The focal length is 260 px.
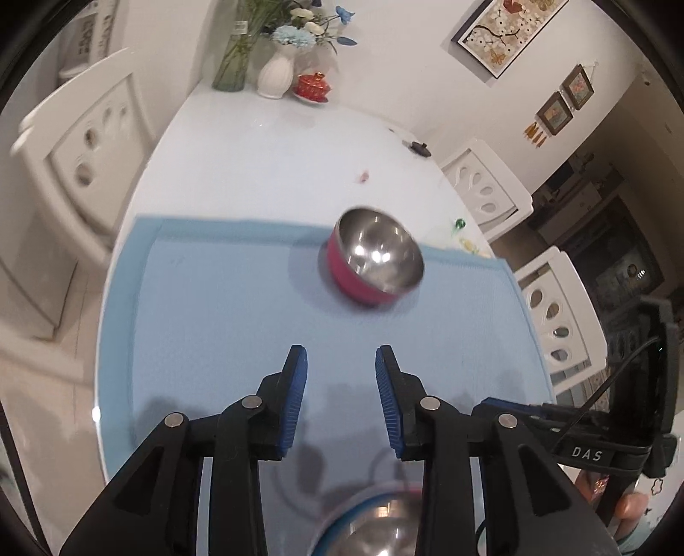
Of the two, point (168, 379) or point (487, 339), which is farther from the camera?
point (487, 339)

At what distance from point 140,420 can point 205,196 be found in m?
0.28

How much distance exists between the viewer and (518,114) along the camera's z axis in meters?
0.81

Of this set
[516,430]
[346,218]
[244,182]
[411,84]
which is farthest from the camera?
[411,84]

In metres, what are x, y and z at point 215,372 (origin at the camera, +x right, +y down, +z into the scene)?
(-0.109, 0.078, 0.206)

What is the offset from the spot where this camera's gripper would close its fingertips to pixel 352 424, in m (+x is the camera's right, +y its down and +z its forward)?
(0.013, 0.104, 0.104)

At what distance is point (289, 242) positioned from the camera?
0.32 meters

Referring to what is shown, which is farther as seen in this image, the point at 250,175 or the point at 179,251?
the point at 250,175

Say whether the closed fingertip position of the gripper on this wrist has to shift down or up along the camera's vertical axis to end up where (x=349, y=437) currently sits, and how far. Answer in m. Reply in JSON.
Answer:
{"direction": "down", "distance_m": 0.114}

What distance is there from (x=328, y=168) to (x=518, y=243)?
12.210 feet

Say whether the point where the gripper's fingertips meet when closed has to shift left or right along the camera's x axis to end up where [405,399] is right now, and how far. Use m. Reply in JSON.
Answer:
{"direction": "right", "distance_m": 0.023}

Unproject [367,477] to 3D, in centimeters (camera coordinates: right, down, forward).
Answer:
(2.9, 19.1, 21.0)

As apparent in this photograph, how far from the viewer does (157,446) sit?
0.05 meters

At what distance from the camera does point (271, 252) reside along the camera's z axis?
297mm

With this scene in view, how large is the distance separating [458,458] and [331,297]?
0.837ft

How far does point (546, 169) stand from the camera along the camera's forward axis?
1150mm

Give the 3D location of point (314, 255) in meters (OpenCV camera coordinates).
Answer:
(-0.030, -0.037, 0.323)

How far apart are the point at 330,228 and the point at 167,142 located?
0.33 meters

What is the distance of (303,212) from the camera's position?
1.221 ft

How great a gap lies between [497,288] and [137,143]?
2.663 ft

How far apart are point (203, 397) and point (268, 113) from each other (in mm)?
594

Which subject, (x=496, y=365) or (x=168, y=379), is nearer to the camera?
(x=168, y=379)

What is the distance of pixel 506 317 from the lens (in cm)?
45.9

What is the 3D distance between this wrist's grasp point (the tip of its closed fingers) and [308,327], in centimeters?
14.4

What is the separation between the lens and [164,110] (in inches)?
16.75

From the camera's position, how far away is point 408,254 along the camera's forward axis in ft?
1.08

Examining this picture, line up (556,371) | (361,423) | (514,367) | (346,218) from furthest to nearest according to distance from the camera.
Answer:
(556,371)
(514,367)
(346,218)
(361,423)
